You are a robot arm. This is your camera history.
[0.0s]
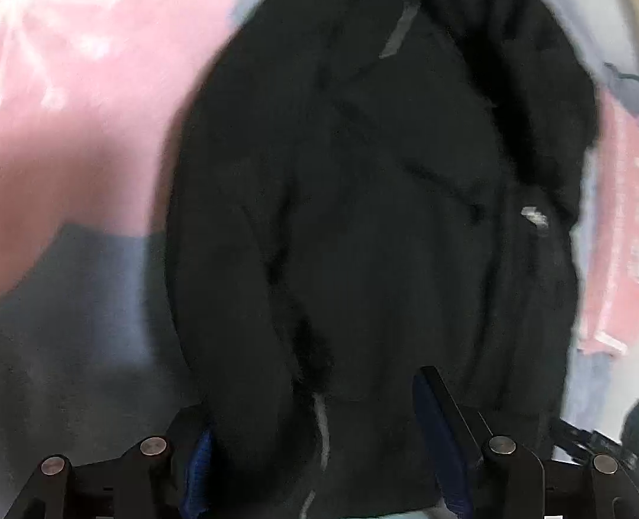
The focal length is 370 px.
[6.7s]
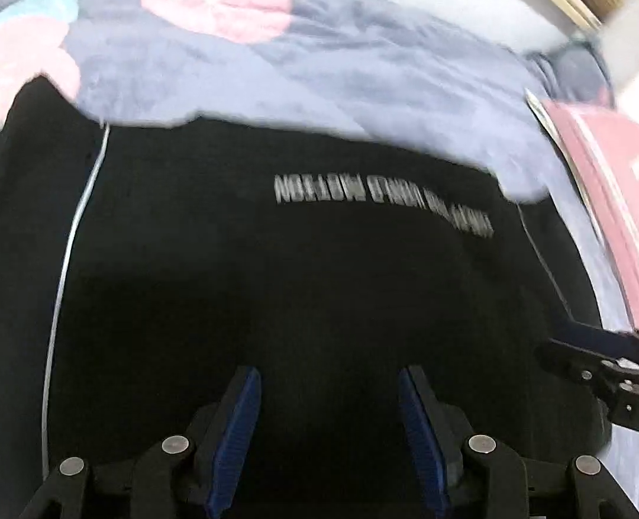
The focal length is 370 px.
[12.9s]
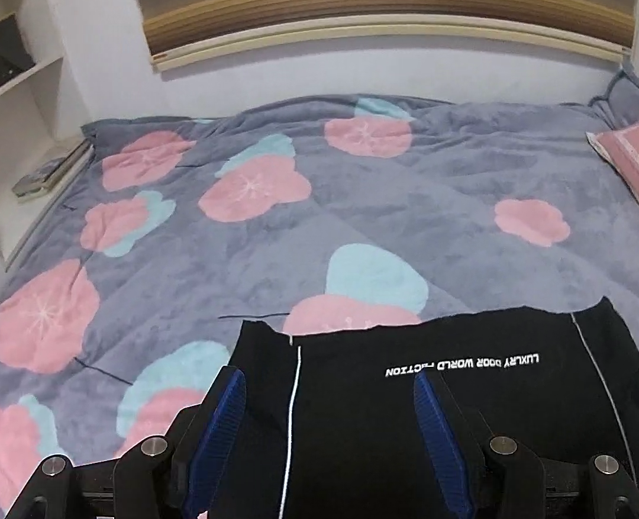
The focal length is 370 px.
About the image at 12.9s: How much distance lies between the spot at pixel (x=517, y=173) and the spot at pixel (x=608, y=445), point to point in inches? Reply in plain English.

The direct distance between the spot at pixel (x=517, y=173) and the spot at pixel (x=608, y=445) works out to 23.3 inches.

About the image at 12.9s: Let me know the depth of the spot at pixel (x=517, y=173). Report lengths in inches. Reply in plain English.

The spot at pixel (x=517, y=173) has a depth from the camera of 27.6 inches.

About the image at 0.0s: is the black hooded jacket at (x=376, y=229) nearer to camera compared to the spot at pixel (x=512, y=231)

yes

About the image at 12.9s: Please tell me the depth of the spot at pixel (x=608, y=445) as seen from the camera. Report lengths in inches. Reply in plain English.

The distance from the camera to the spot at pixel (x=608, y=445) comes out to 10.8 inches.

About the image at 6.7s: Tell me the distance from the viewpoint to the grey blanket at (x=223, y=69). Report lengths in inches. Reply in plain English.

The depth of the grey blanket at (x=223, y=69) is 13.3 inches.

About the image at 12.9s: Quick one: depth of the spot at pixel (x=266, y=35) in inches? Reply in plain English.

The depth of the spot at pixel (x=266, y=35) is 31.4 inches.

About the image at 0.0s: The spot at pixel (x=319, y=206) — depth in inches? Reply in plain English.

The depth of the spot at pixel (x=319, y=206) is 6.2 inches.

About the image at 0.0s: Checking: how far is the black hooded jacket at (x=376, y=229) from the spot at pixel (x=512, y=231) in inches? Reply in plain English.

The real-world distance between the black hooded jacket at (x=376, y=229) and the spot at pixel (x=512, y=231) is approximately 6.9 inches.

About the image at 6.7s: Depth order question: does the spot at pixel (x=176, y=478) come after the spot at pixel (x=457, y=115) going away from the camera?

no

